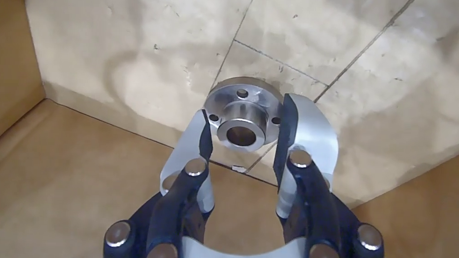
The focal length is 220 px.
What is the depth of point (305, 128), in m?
0.098
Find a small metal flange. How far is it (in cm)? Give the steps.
Position in the image: (243, 108)
Edge pixels: (238, 150), (246, 77)
Span in the image = √((246 - 238)² + (150 - 77)²) = 73 px
Physical span ≈ 4.5 cm
Distance = focal length · physical span / span in the image = 220 · 4.5 / 73 = 13.6 cm
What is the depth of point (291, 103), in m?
0.112
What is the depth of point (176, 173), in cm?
8.8
